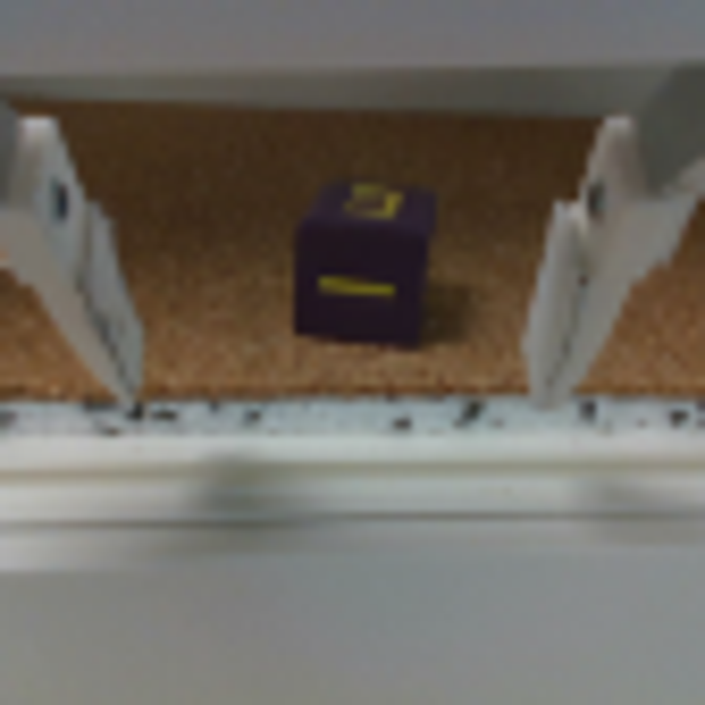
- Give a pixel on the purple block, and its distance along the optical axis in centimeters.
- x=365, y=264, 23.0cm
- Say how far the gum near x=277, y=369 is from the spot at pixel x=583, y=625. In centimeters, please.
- No gum visible.
